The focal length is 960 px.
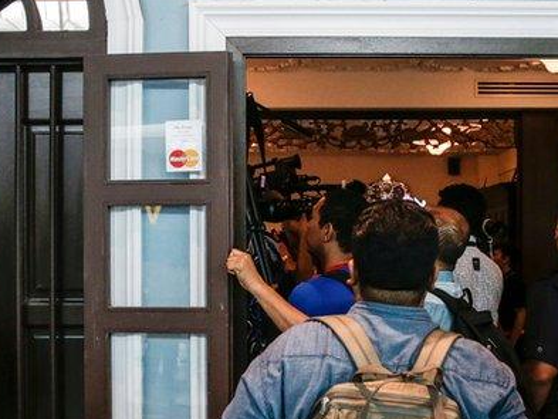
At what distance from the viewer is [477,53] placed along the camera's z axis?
122 inches

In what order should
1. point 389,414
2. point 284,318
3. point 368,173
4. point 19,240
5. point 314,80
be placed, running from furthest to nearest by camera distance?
point 368,173
point 314,80
point 19,240
point 284,318
point 389,414

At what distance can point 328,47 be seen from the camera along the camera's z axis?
307cm

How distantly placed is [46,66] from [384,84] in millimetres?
4229

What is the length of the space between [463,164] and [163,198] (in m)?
10.3

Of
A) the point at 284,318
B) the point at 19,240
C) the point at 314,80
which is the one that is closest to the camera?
the point at 284,318

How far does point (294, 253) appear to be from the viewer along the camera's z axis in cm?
465

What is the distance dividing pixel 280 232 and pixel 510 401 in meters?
2.72

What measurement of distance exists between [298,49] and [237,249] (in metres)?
0.67

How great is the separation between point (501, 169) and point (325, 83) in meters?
5.20

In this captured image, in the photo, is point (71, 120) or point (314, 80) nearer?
point (71, 120)

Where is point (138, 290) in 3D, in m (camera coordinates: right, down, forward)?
(-0.45, 0.26, 3.04)

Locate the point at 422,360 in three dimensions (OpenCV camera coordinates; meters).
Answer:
(0.30, 0.32, 1.99)

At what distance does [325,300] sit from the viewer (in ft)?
9.54

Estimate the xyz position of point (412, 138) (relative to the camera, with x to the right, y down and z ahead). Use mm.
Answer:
(1371, -723, 9951)

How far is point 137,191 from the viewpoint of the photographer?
9.66 ft

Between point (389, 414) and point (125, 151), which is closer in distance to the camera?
point (389, 414)

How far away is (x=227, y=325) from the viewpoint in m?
2.93

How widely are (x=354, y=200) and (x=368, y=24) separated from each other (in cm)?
56

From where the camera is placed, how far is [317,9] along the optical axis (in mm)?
3079

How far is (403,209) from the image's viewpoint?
2031 mm

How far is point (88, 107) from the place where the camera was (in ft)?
9.74
